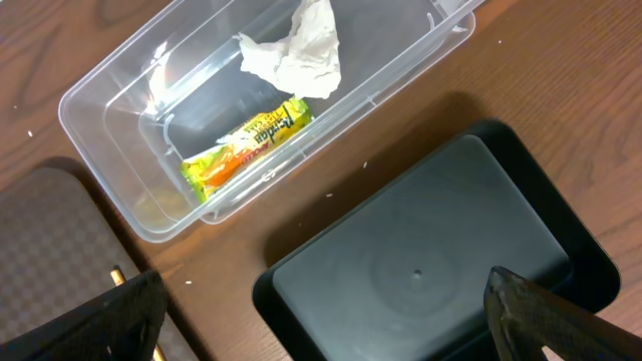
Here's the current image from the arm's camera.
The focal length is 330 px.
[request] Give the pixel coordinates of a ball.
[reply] no ball in view
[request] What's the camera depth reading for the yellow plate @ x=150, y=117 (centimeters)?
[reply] not in frame
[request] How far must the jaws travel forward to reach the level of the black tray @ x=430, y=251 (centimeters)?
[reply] 18.5
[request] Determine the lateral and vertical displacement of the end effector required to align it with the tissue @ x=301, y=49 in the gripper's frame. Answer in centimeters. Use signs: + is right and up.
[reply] (-1.6, +5.6)
